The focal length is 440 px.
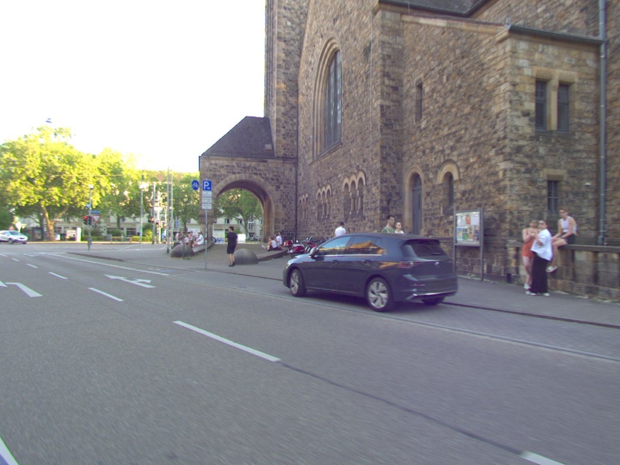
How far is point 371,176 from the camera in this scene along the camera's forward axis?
743 inches

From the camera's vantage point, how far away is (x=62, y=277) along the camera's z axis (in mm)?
15508

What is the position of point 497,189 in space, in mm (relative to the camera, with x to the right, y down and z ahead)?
(5357, -1189, 12426)

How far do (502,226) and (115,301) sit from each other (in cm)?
999

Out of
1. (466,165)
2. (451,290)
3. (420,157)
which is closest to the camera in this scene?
(451,290)

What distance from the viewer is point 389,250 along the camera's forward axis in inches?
322

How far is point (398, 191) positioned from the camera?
18.3 metres

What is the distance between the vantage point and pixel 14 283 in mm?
13361

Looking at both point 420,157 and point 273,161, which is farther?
point 273,161

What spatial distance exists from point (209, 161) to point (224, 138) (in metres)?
2.77

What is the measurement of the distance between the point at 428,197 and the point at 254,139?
21.2 m

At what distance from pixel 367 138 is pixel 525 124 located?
27.5 feet

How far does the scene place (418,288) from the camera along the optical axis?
7.72m

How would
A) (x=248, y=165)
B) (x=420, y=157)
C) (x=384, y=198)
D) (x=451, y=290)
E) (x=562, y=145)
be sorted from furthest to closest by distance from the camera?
(x=248, y=165) > (x=384, y=198) > (x=420, y=157) > (x=562, y=145) > (x=451, y=290)

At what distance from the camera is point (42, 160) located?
246ft

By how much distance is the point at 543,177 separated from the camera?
12128 millimetres

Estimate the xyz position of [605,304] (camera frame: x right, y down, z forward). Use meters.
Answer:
(5.76, 1.37, 8.44)

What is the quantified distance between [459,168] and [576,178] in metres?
3.35

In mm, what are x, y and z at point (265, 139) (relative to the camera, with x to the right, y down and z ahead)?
(-3435, -7082, 34806)

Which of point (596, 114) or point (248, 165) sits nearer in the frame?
point (596, 114)

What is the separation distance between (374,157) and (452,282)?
11.1 m

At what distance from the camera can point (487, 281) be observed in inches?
488
